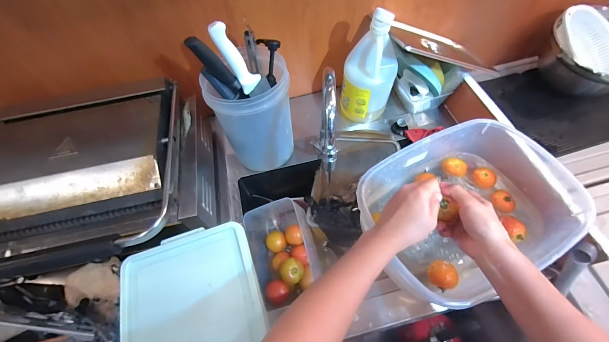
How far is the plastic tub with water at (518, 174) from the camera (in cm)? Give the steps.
Opposite edges: (384, 271), (559, 161)
Real span ≈ 38.4 cm
Span in the image = √((559 - 384)² + (271 - 161)²) = 207 px
Focal length ≈ 280 px
Distance from the camera = focal length · real span / span in the image = 280 · 38.4 / 207 = 51.9 cm
